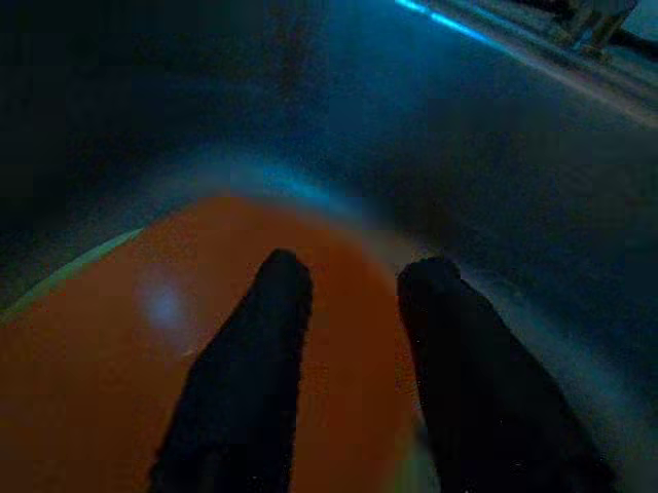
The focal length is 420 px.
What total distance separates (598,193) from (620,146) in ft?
0.10

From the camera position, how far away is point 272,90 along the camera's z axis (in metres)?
0.28

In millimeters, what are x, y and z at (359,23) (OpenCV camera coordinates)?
(18, -136, 251)

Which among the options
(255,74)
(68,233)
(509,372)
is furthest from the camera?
(255,74)

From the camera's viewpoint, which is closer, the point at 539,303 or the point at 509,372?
the point at 509,372

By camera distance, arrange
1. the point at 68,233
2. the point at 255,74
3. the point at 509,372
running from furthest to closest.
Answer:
the point at 255,74
the point at 68,233
the point at 509,372

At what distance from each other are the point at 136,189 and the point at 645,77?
0.33m

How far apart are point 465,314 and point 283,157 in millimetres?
258

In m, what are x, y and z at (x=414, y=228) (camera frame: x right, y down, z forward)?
(0.065, -0.011, 0.315)

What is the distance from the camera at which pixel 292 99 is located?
11.24 inches

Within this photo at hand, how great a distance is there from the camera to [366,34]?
0.832 feet

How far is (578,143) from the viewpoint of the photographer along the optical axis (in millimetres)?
244

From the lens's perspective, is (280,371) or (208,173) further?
(208,173)

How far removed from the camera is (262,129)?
0.30m

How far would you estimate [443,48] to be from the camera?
24.6cm

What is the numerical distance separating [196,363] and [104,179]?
22.7 centimetres

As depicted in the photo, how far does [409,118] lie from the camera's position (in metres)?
0.27

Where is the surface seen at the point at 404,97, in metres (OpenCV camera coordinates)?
(0.049, -0.096, 0.267)

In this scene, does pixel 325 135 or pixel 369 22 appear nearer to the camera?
pixel 369 22

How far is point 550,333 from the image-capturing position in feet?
1.01

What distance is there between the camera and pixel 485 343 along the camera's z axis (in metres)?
0.07

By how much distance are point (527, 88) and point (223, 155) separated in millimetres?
206

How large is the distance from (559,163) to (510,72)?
0.06 meters
